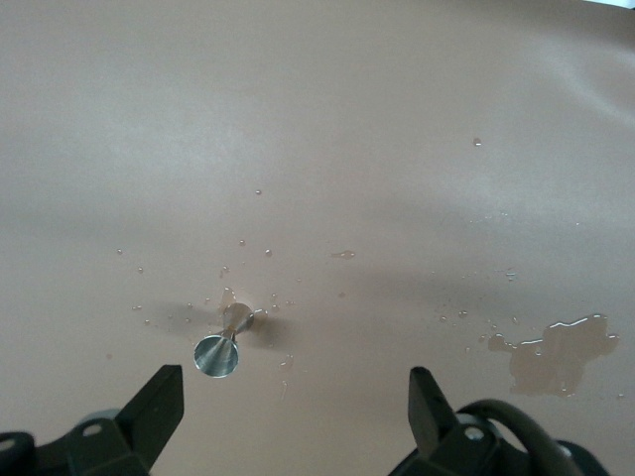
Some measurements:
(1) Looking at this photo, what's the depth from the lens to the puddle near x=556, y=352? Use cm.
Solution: 53.0
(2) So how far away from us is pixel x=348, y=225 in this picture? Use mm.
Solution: 498
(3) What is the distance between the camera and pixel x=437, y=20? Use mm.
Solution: 459
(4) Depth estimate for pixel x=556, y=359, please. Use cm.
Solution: 53.2
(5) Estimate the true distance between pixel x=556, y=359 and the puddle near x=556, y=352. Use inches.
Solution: 0.4
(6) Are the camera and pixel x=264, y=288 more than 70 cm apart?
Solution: Nope
